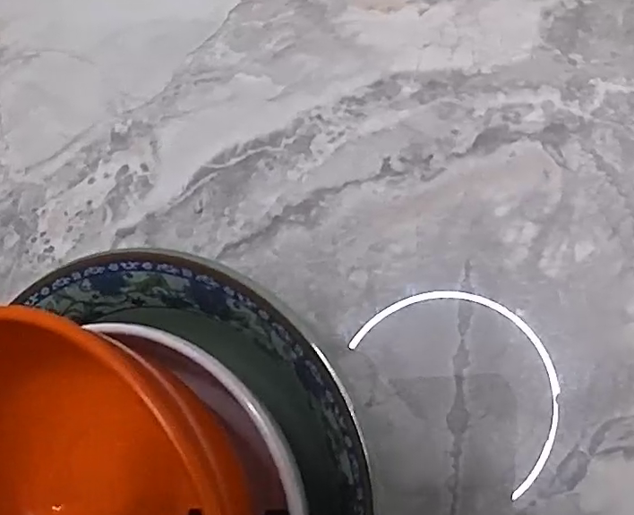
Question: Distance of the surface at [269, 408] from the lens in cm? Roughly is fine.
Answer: approx. 13 cm

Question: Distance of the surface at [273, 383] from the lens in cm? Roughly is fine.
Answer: approx. 13 cm

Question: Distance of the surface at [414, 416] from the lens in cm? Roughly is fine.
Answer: approx. 17 cm

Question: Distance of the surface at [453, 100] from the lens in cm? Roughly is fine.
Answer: approx. 19 cm

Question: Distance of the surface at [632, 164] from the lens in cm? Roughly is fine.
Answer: approx. 17 cm

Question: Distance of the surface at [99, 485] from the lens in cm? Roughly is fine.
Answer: approx. 13 cm

